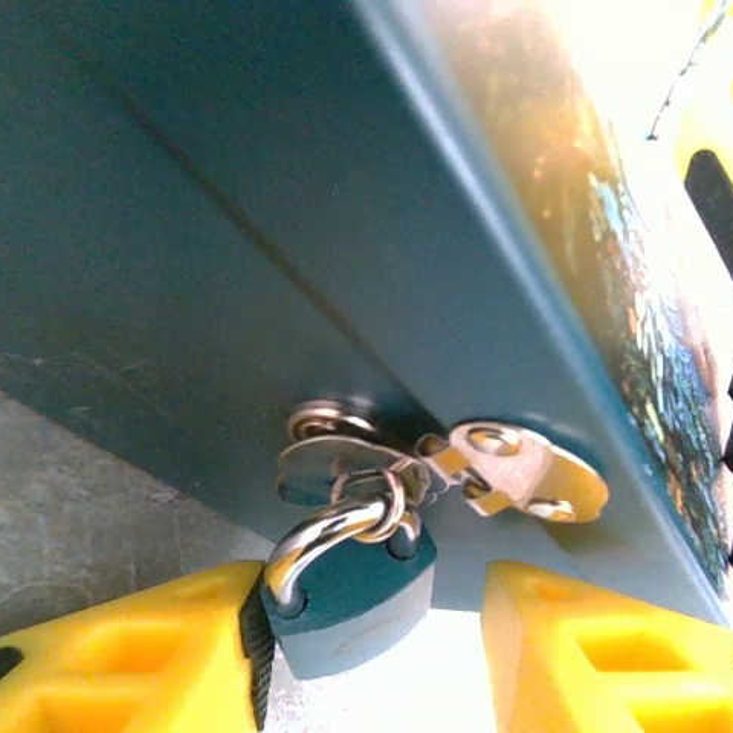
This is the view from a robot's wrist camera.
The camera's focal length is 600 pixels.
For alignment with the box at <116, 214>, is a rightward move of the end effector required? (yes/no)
No
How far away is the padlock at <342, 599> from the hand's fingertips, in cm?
Roughly 1.5 centimetres
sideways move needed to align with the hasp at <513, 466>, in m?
Right by 0.016 metres
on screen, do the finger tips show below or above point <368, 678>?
Above
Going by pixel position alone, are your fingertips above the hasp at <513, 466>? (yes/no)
No
